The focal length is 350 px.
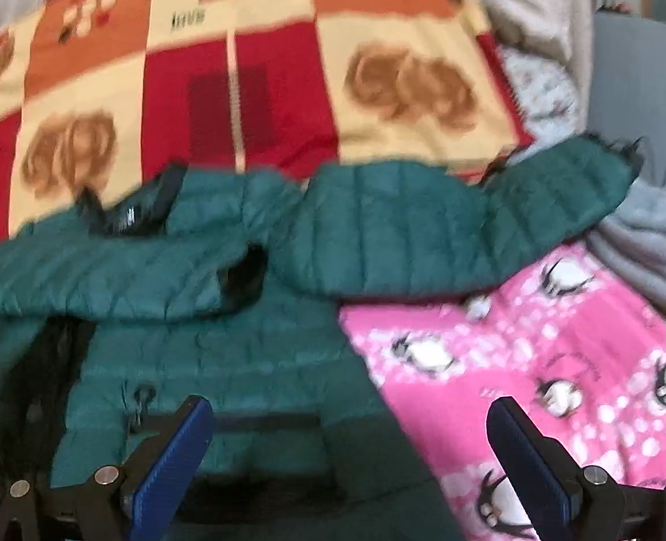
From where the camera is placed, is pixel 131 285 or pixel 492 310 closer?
pixel 131 285

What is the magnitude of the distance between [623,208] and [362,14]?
0.46 meters

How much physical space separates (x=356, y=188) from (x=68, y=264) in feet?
0.94

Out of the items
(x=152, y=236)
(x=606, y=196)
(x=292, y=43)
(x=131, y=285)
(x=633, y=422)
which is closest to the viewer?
(x=633, y=422)

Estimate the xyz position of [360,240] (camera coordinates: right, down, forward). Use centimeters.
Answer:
(2.5, -2.8, 32.2)

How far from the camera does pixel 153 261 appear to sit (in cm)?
26.9

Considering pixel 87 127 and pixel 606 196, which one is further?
pixel 87 127

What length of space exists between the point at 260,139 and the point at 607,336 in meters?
0.45

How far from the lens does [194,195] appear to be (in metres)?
0.41

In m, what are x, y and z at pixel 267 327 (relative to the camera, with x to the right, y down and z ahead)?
(-0.049, 0.042, 0.258)

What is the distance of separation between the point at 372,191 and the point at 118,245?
251 millimetres

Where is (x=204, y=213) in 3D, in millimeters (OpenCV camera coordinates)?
(-154, -70, 401)

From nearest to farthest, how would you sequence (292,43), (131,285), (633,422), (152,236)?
1. (633,422)
2. (131,285)
3. (152,236)
4. (292,43)

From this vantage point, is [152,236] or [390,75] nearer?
[152,236]

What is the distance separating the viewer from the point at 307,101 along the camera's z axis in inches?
17.59

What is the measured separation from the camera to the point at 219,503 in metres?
0.13

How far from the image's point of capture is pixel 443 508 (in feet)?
0.43

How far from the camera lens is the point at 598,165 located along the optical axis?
28.7cm

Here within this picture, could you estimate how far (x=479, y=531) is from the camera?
13.8cm

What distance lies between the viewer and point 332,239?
32.2cm

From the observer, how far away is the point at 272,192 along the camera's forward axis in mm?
411

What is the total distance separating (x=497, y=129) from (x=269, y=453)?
469mm

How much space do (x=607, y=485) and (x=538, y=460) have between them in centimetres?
2.0
